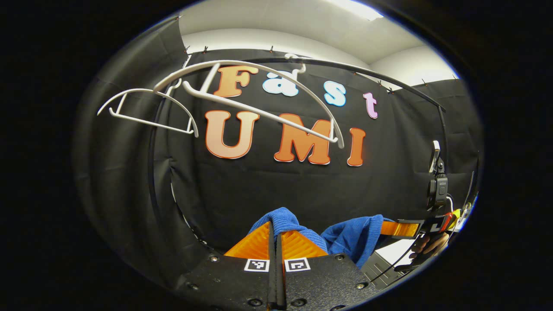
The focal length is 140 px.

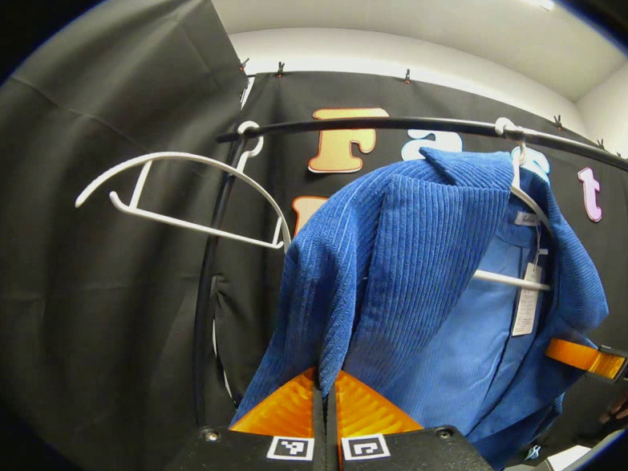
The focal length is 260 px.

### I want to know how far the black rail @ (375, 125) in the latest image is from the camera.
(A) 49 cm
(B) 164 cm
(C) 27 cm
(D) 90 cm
(C)

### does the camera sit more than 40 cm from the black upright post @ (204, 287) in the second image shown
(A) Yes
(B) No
(B)

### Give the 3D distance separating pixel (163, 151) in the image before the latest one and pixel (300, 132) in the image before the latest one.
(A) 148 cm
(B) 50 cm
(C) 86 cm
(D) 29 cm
(C)

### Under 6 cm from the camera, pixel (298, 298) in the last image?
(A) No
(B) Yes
(A)

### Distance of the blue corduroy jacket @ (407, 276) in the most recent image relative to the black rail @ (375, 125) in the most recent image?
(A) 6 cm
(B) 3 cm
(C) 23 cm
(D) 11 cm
(C)

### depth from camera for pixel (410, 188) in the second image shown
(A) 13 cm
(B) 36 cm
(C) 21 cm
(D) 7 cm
(A)

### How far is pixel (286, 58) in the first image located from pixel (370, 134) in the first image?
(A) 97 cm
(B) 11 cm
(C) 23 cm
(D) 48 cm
(A)

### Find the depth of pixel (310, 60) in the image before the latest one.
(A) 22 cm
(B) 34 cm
(A)

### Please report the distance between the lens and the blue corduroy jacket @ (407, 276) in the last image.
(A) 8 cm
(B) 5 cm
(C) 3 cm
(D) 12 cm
(D)

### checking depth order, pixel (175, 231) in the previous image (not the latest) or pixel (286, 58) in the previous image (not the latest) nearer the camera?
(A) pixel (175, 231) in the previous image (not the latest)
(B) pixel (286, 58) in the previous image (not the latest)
(B)

